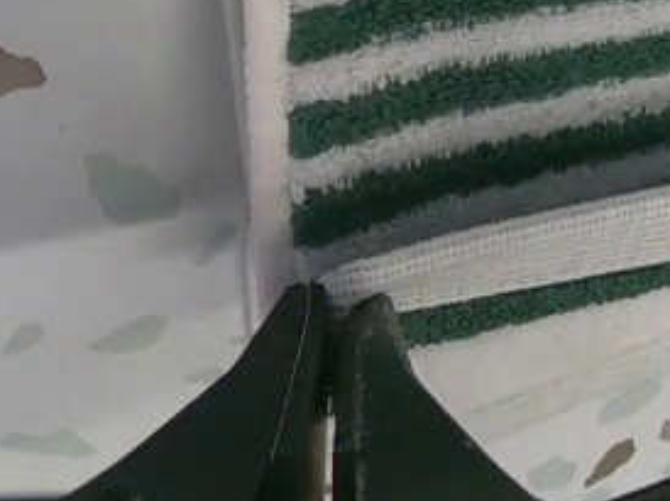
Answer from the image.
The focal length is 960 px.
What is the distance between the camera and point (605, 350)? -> 21.7 centimeters
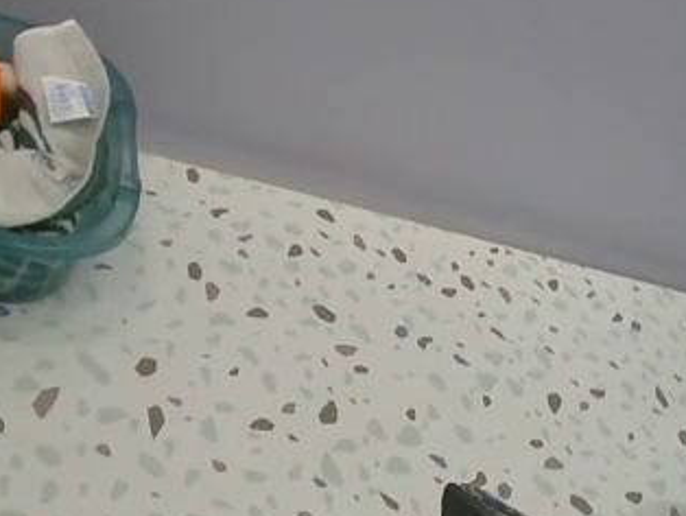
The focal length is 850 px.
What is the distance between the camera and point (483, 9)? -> 75.4 centimeters
